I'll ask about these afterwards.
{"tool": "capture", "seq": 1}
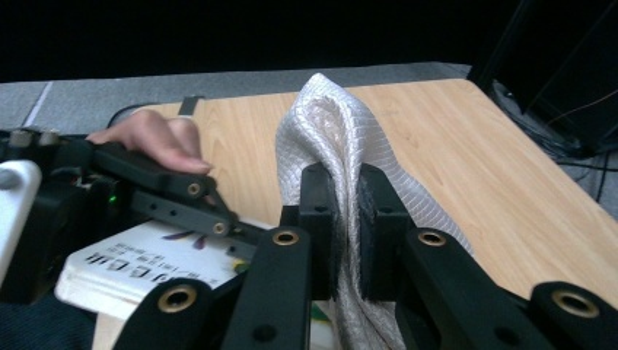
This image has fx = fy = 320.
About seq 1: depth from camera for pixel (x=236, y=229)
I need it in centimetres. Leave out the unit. 18.6
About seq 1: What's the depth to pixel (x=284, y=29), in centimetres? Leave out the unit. 118.6
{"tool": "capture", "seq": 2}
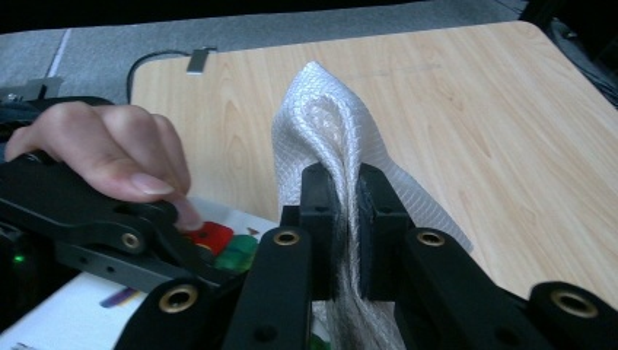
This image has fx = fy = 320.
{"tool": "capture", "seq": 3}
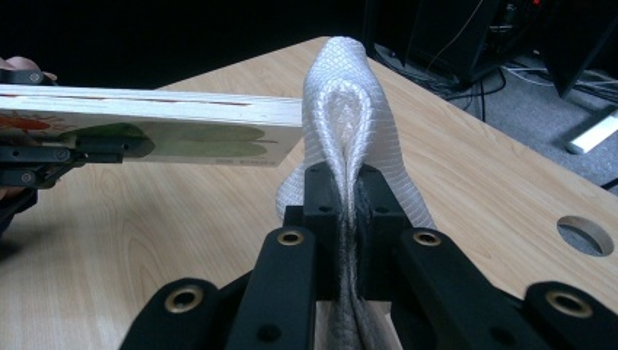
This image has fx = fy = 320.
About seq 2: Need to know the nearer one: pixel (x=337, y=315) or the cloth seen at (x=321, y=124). pixel (x=337, y=315)
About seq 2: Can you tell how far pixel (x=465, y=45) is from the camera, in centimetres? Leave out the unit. 46.0
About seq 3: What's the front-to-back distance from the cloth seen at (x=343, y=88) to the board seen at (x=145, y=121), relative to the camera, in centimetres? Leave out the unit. 4.1
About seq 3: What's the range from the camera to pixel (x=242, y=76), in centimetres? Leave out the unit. 55.6
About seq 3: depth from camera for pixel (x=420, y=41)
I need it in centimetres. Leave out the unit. 146.5
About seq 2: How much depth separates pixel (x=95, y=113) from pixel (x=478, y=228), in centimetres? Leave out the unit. 18.9
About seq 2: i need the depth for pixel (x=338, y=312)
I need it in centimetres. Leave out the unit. 8.9
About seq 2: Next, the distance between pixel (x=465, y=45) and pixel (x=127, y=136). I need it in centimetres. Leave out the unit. 48.3
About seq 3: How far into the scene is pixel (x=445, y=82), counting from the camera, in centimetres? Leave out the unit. 158.2
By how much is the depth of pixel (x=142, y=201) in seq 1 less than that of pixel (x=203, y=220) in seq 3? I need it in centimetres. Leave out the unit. 16.5
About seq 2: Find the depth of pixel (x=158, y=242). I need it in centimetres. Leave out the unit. 10.5
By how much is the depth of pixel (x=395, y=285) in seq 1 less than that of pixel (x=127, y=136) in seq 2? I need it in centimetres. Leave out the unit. 4.6
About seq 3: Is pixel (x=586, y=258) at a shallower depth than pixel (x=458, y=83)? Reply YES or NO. YES.
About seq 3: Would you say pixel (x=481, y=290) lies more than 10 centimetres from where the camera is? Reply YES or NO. NO.
